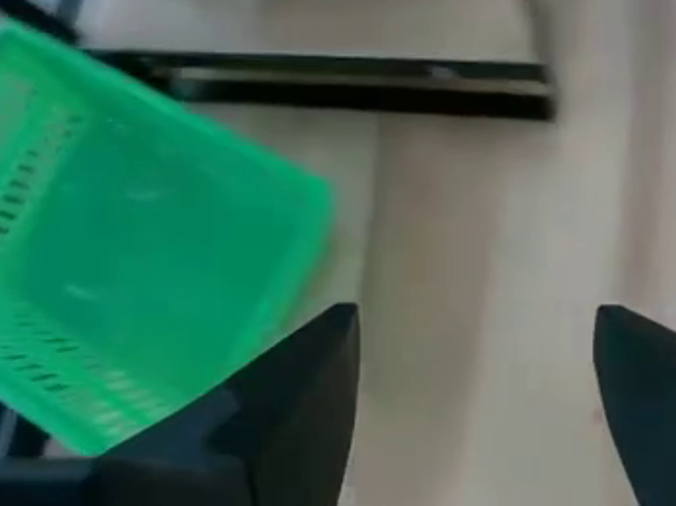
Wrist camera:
the green basket at column 88, row 241 left or right of hand: left
